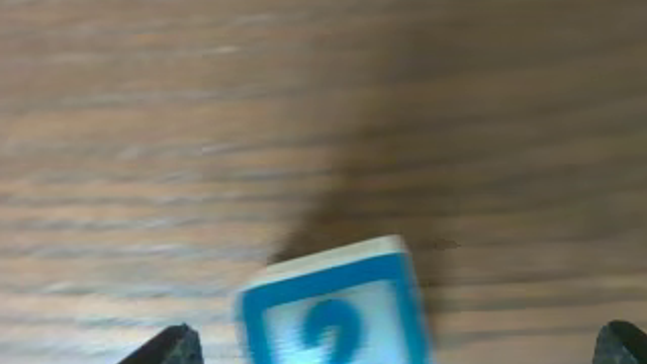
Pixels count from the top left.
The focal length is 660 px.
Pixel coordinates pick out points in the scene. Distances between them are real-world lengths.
### How much distance lies between the point at column 461, row 138 and the point at column 480, row 11, point to point?
Around 0.029 metres

### For this image, determine the depth of the point at column 142, row 150.
Around 0.147 metres

### does the camera sit more than 0.2 metres from the point at column 243, row 85
Return a boolean.
False

### In this photo, does the point at column 249, row 35 lie less than 0.06 metres from the point the shot was taken from? Return a boolean.
False

### depth from camera for the point at column 122, row 55
Around 0.147 metres

### Is the camera more than 0.2 metres away from the point at column 546, row 89? Return a boolean.
False

